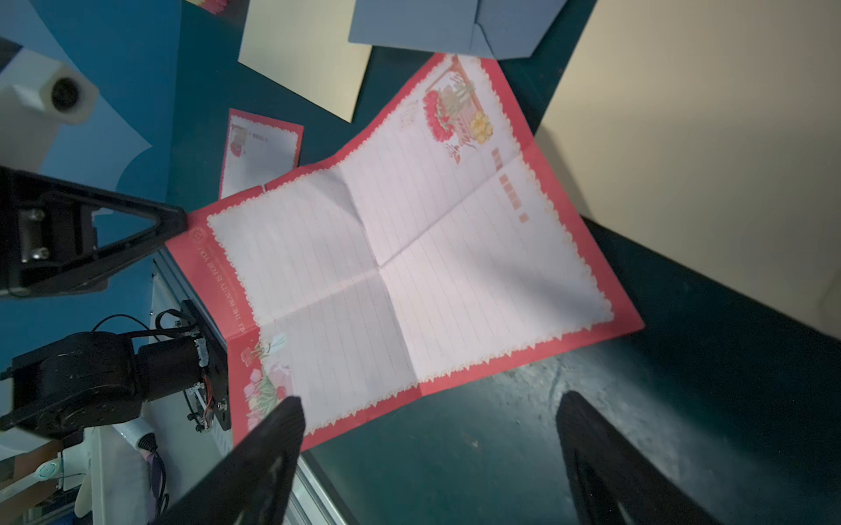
As seen in the photo, from the envelope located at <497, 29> the gripper is off to the left.
Measured along the camera's axes, the move that sends the paper located at <410, 268> to where the envelope located at <497, 29> is comes to 4.6cm to the right, 11.6cm up and 3.6cm back.
